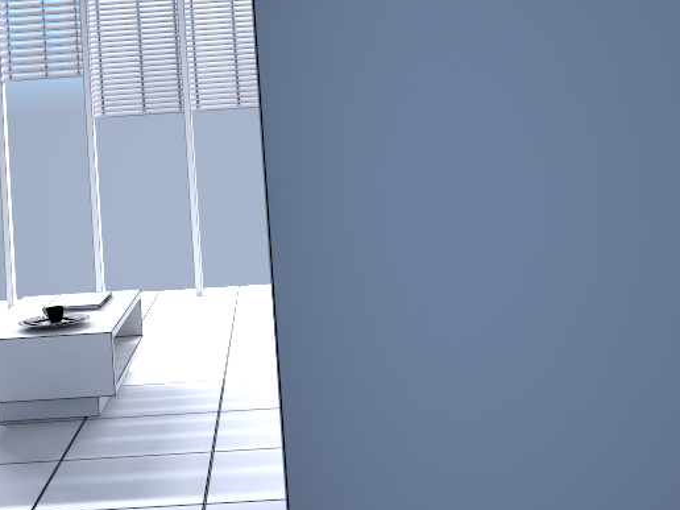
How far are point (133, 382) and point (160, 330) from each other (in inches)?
54.2

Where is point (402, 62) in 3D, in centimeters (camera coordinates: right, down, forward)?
(13, -38, 233)

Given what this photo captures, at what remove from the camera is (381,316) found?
239 cm

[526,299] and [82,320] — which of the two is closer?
[526,299]

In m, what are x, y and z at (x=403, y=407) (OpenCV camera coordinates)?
(0.12, 0.29, 2.42)

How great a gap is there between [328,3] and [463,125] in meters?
0.36

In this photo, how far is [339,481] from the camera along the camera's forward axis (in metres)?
2.43

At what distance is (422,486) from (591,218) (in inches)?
24.6

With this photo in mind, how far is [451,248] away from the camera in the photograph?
238 centimetres

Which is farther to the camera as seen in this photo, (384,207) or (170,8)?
(170,8)

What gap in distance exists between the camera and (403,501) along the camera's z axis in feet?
8.00

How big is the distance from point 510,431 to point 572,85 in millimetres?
694

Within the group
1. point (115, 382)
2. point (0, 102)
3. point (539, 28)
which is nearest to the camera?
point (539, 28)

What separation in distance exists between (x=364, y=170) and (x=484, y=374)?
0.46m

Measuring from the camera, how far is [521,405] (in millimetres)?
2429

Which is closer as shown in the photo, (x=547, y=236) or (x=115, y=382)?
(x=547, y=236)

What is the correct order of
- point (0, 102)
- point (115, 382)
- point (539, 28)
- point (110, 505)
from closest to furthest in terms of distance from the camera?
point (539, 28), point (110, 505), point (115, 382), point (0, 102)

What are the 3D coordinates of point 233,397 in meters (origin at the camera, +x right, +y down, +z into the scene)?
(-0.50, 0.65, 5.64)

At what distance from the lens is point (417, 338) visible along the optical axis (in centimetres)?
240

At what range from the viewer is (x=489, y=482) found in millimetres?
2445

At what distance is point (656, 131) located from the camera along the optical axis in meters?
2.38

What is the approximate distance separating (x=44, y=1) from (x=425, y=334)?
674 cm

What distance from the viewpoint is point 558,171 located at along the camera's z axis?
238 centimetres
